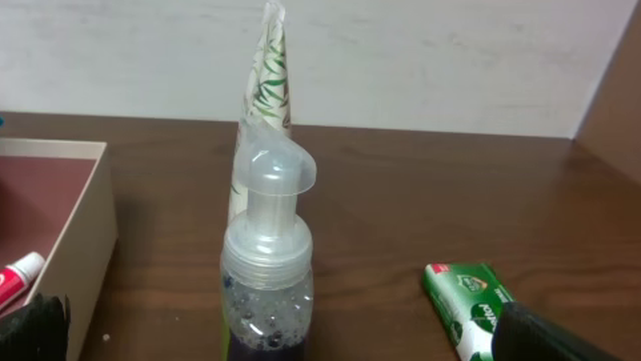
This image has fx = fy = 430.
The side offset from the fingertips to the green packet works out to 13.7 centimeters to the right.
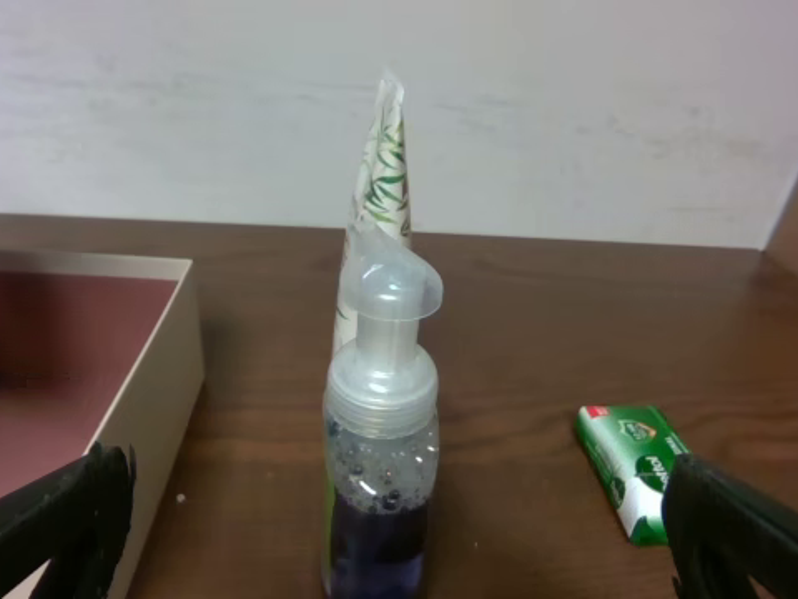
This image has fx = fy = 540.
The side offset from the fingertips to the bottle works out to 0.6 centimeters to the left.
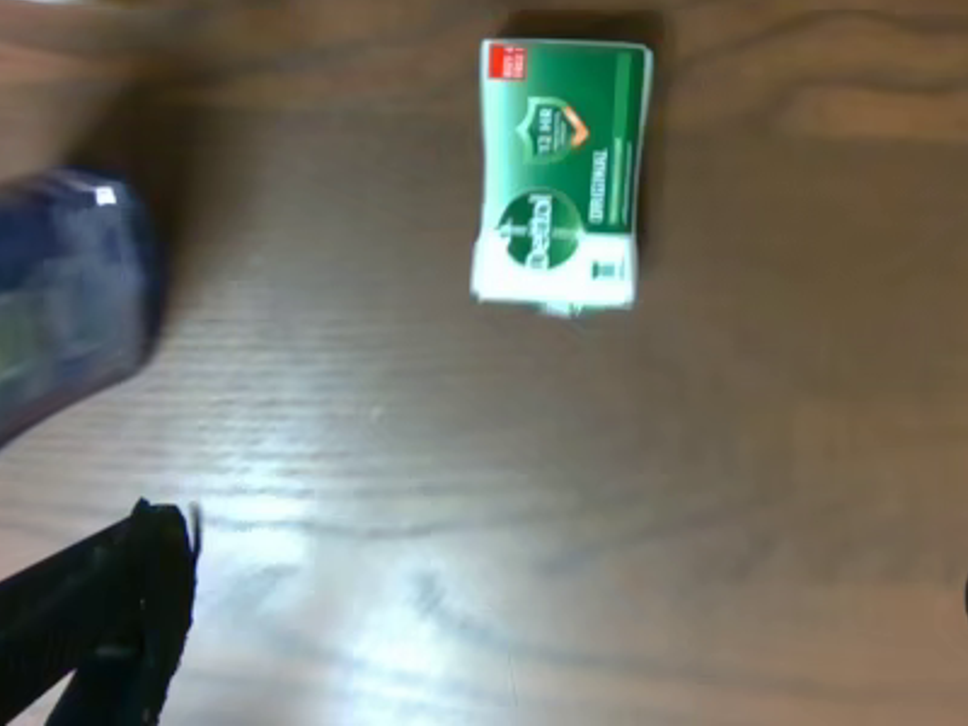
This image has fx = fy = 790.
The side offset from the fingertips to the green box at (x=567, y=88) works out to 0.5 centimeters to the left.
